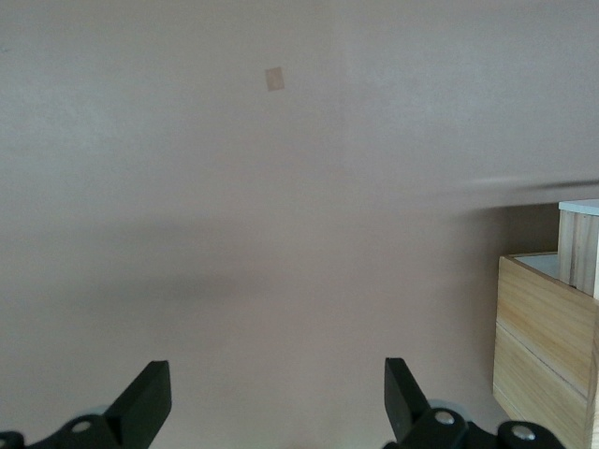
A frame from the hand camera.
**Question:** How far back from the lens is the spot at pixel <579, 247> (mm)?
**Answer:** Around 422 millimeters.

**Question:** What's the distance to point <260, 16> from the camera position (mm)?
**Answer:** Around 489 millimeters.

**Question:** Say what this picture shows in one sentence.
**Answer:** Two black gripper fingers reach in from the bottom over a mostly bare, pale surface with a small tan square on it, and a light wooden box-like object stands at the right edge.

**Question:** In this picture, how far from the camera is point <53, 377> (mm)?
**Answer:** Around 609 millimeters.

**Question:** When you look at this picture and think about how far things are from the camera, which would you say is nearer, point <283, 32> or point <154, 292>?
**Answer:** Point <283, 32>.

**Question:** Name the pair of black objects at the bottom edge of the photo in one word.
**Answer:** Gripper

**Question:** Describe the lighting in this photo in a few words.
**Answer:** Dim and uneven, with soft shadows.

